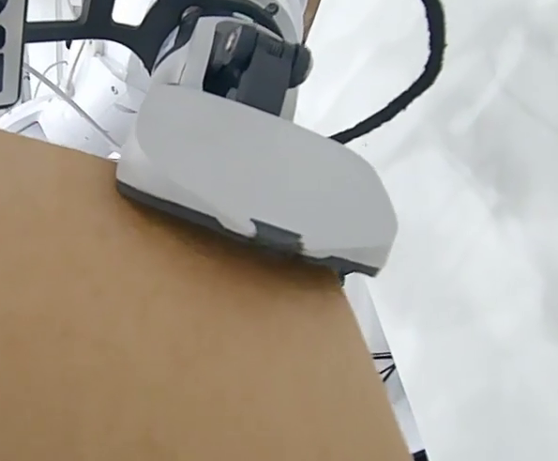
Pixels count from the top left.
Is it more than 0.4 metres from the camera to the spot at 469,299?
no
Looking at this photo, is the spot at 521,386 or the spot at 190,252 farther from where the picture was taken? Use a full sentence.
When the spot at 521,386 and the spot at 190,252 are compared by camera distance, the farther is the spot at 521,386.
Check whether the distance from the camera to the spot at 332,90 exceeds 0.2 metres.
yes
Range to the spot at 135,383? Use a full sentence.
The distance from the camera to the spot at 135,383 is 0.059 metres.
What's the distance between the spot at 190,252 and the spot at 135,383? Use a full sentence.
In the real scene, the spot at 190,252 and the spot at 135,383 are separated by 0.027 metres, point to point.
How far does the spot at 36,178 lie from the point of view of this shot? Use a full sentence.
The spot at 36,178 has a depth from the camera of 0.072 metres.
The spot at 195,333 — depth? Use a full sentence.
Relative to the camera, the spot at 195,333 sits at a depth of 0.069 metres.
